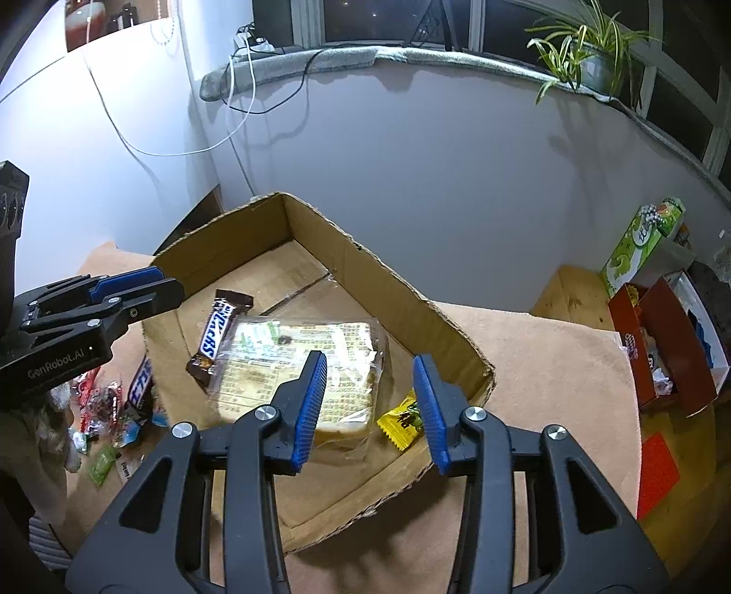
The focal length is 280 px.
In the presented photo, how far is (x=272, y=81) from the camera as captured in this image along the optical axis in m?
0.445

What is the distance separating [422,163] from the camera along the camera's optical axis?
0.530 metres

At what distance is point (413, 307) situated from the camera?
0.605 feet

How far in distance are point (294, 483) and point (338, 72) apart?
0.603m

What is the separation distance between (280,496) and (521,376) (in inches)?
8.02

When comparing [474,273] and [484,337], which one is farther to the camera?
[474,273]

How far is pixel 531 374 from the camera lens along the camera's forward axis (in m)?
0.199

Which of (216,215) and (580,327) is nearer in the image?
(580,327)

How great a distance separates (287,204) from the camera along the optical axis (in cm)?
26.9

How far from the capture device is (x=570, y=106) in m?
0.338

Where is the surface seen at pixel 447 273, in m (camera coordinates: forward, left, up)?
(0.742, -0.215, 0.039)

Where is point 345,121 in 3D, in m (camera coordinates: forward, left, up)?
(0.497, 0.044, 0.337)

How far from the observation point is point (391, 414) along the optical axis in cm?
17.0

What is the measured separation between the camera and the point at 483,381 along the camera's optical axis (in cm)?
14.8

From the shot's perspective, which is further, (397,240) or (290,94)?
(397,240)

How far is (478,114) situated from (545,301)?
0.528 metres

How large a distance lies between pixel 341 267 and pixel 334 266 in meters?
0.011

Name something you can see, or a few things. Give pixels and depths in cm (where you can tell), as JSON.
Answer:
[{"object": "green carton", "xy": [639, 241]}, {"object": "wrapped bread slice", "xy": [297, 363]}, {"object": "open cardboard box", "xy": [320, 228], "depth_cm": 24.1}, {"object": "small yellow candy", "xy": [401, 423], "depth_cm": 16.8}, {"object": "red box", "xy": [666, 361]}]
